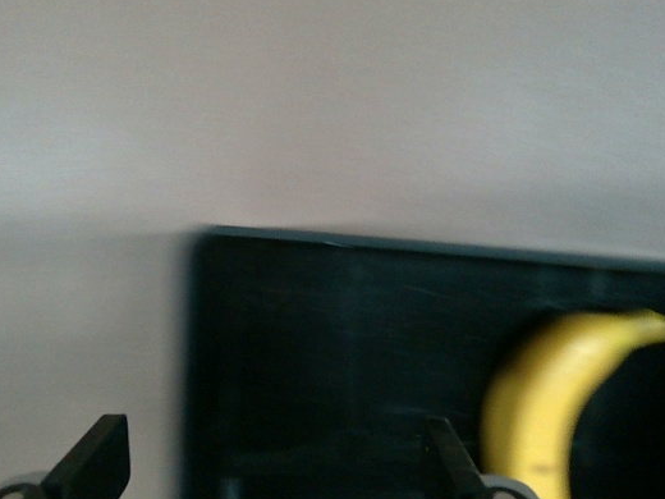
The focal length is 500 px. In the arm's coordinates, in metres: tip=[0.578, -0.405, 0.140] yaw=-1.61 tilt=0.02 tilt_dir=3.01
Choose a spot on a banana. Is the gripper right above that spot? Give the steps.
Banana: pixel (536, 398)
Where the gripper would land: (290, 331)
Offset right in the image ≈ 0.138 m
Offset up in the image ≈ -0.031 m
Image right, in the arm's axes = (cos(yaw), sin(yaw)) = (cos(-1.61), sin(-1.61)) = (-0.039, -0.999)
Image up, in the arm's axes = (-sin(yaw), cos(yaw)) = (0.999, -0.039)
Move = offset right × image right + offset up × image up = 0.138 × (-0.039, -0.999) + (-0.031) × (0.999, -0.039) = (-0.036, -0.137) m
Target = tip + move = (0.578, -0.405) + (-0.036, -0.137) = (0.542, -0.542) m
Length of the move = √((-0.036)² + (-0.137)²) = 0.142 m
Lined up (within 0.02 m)? 0.142 ≥ 0.02, so no
